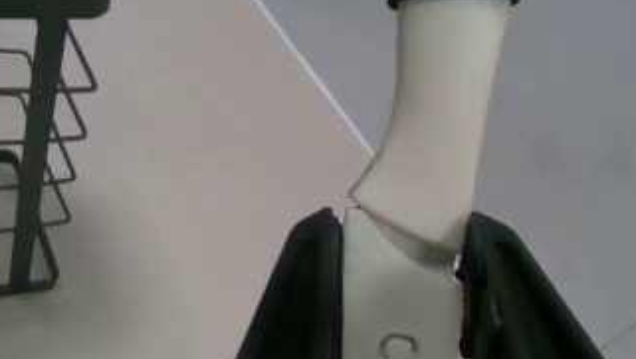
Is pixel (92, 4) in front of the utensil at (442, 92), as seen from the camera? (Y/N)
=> N
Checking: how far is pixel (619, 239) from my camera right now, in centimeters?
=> 52.9 centimeters
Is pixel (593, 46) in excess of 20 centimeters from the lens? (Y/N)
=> Y
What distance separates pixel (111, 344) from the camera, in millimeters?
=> 401 millimeters
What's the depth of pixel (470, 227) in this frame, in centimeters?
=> 11.6 centimeters
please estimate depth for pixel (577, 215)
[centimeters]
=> 55.9 centimeters
